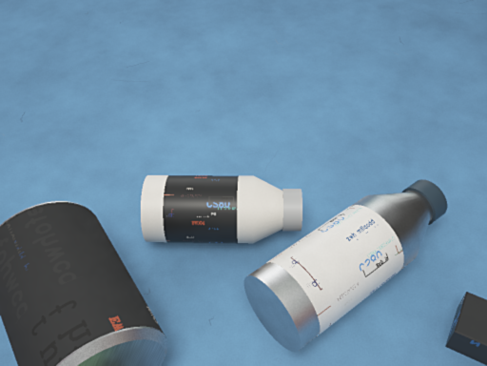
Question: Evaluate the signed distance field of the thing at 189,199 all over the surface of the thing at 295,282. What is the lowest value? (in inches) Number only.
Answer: 0.5

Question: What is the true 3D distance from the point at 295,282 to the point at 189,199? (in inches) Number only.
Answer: 3.8

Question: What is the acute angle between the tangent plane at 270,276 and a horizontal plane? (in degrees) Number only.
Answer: 18

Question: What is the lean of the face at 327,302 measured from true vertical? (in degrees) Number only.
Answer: 36

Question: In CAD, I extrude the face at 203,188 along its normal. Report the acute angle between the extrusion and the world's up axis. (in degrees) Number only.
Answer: 3

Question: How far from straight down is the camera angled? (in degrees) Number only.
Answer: 43

